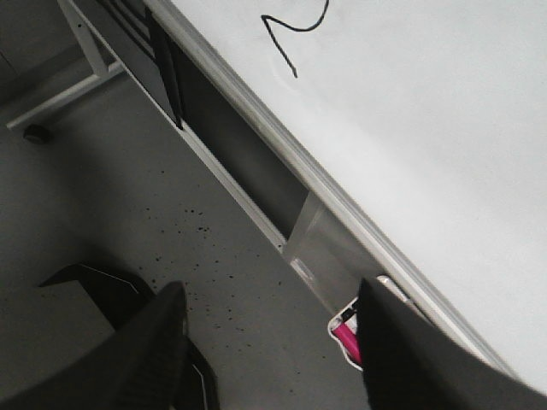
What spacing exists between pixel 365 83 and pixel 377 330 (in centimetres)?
20.5

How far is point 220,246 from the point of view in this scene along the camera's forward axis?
1.125m

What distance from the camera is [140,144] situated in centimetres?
120.3

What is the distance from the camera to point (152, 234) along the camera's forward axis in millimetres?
1124

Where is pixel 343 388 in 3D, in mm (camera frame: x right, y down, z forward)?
(163, 472, 1036)

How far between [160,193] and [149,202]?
0.123 feet

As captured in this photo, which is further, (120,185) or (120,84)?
(120,84)

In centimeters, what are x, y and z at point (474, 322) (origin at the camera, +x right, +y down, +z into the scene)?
(13.0, 8.3, 27.9)

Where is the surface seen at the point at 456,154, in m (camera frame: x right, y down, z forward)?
(0.107, -0.025, 0.249)

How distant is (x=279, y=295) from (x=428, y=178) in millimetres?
878

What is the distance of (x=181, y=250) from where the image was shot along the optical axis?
1115mm

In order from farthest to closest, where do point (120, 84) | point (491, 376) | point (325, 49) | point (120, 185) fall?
point (120, 84), point (120, 185), point (325, 49), point (491, 376)

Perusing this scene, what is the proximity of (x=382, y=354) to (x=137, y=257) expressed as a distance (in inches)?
42.82

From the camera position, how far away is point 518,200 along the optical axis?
0.236 metres

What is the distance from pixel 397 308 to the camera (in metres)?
0.094

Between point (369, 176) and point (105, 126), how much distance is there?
1.094 m

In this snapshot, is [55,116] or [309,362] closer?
[309,362]

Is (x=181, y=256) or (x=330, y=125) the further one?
(x=181, y=256)

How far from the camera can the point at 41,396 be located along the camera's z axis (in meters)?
0.063

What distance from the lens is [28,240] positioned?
43.72 inches

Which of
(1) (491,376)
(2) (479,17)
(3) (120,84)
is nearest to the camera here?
(1) (491,376)

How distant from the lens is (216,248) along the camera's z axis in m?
1.122

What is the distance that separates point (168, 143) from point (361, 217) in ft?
3.261
